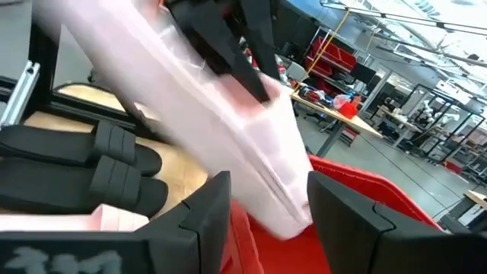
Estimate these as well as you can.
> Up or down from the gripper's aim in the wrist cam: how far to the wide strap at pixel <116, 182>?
5.9 in down
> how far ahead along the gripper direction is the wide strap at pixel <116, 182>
roughly 9.7 in
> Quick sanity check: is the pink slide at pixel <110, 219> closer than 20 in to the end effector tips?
yep
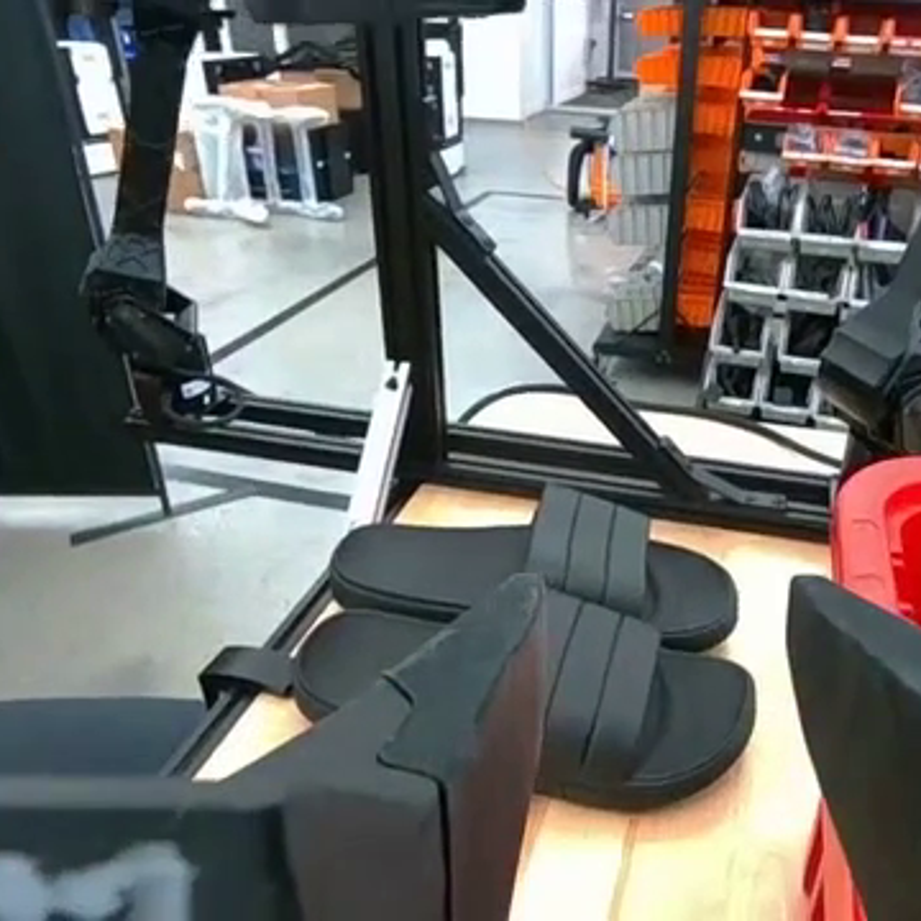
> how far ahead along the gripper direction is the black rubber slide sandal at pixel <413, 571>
roughly 14.8 in
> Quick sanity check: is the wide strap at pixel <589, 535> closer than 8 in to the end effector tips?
nope
